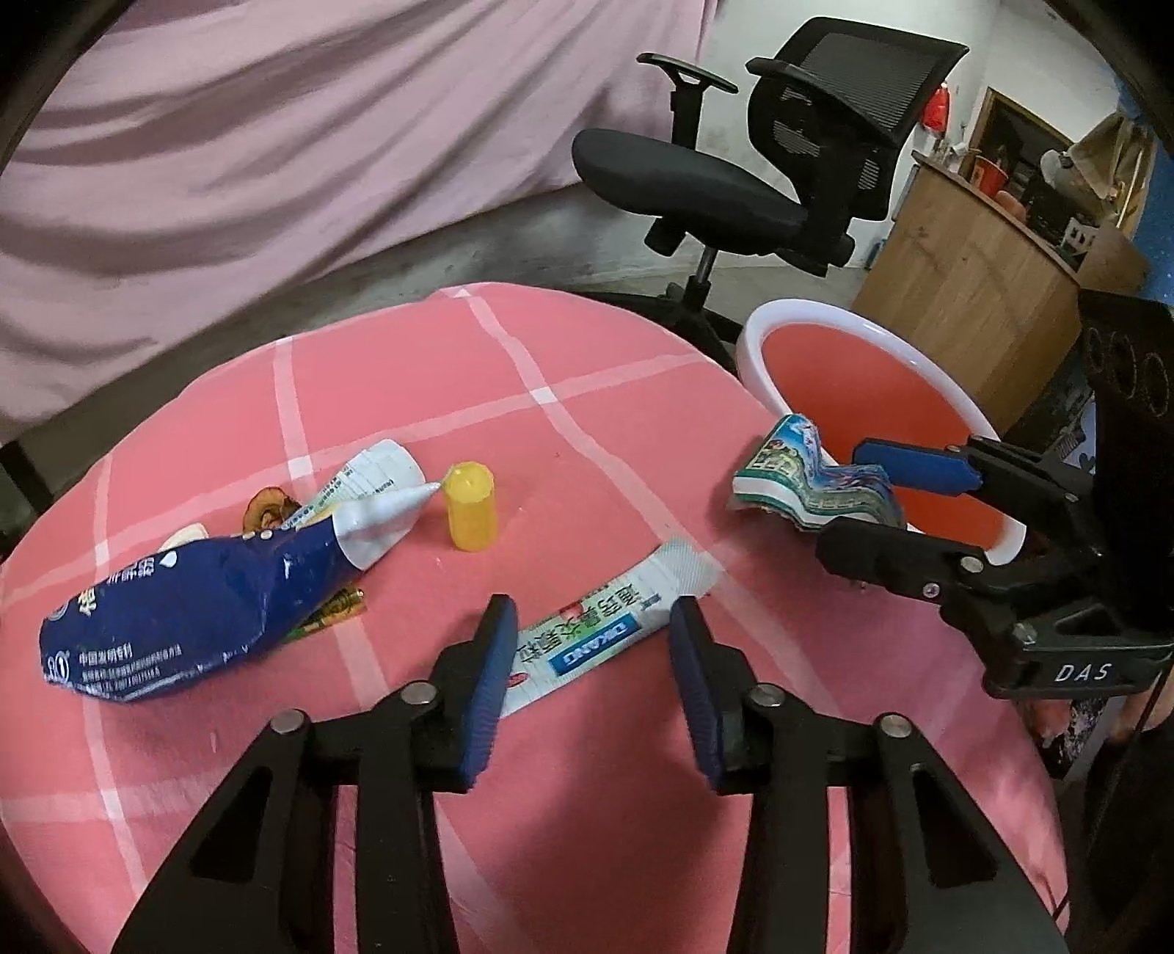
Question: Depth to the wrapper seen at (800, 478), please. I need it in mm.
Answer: ~144 mm

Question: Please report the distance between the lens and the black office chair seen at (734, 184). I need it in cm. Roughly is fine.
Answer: ~51 cm

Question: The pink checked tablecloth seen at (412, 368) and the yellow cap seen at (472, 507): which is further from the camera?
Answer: the pink checked tablecloth

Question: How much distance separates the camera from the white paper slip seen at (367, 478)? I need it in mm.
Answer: ~138 mm

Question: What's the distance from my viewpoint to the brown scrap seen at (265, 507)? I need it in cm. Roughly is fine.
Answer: ~13 cm

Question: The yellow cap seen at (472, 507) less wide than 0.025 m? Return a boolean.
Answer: true

